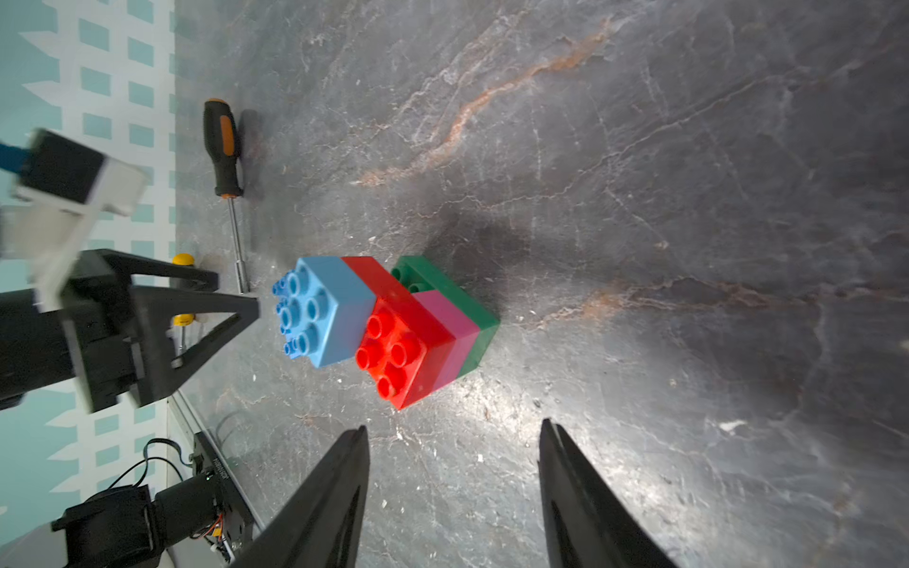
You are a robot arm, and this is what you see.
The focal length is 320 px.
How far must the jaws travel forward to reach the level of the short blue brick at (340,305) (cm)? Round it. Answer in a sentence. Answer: The along-axis distance from the fingertips to the short blue brick at (340,305) works out to 4 centimetres.
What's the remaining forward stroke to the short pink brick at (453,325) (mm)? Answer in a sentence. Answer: The approach depth from the fingertips to the short pink brick at (453,325) is about 55 millimetres.
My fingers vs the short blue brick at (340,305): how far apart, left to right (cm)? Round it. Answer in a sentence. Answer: The lateral offset of the short blue brick at (340,305) from the gripper fingertips is 5 centimetres to the left.
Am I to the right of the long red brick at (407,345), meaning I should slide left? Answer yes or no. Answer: Yes.
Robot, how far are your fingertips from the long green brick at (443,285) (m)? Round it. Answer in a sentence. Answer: The long green brick at (443,285) is located 0.09 metres from the end effector's fingertips.
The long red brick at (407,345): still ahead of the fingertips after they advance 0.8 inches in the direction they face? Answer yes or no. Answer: Yes.
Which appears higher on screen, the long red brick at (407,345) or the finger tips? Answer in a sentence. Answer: In the image, the long red brick at (407,345) appears higher than the finger tips.
